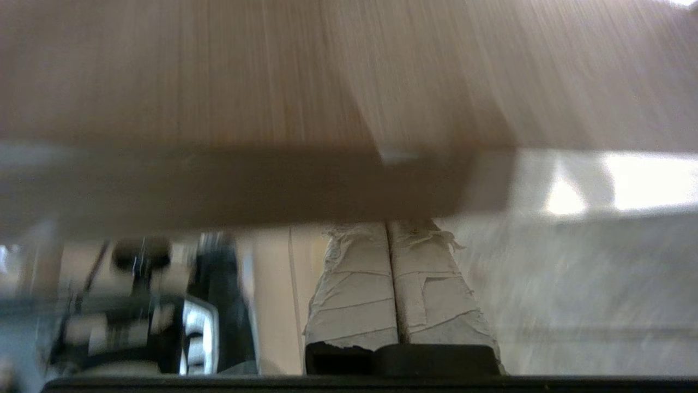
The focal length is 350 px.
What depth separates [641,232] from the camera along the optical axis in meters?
0.34

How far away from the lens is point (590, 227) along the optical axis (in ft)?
1.29

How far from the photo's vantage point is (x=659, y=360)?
1.082 ft

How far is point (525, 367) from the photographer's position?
48.1 cm

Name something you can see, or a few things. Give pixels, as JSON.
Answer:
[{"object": "drawer", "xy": [245, 185]}]
